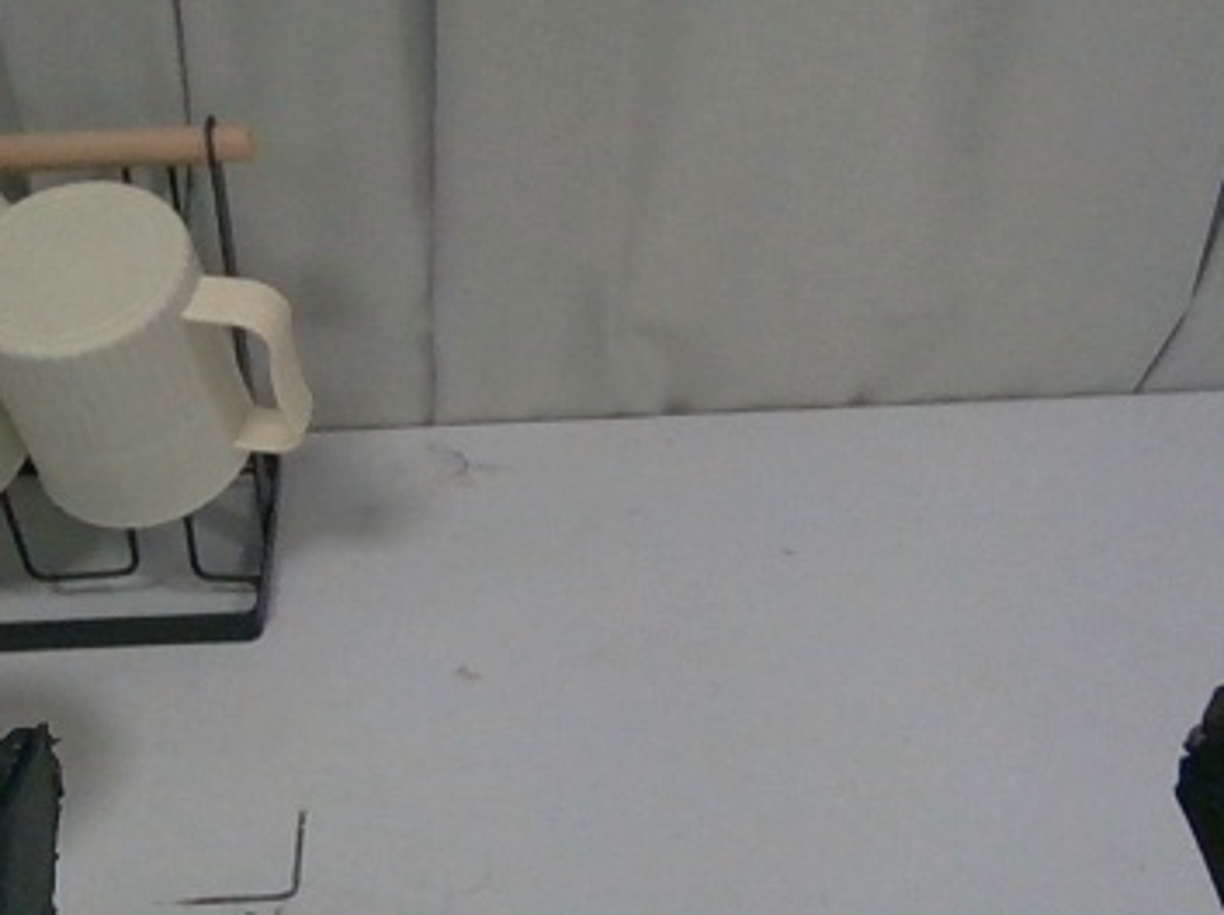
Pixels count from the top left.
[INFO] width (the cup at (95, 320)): 8.4 centimetres
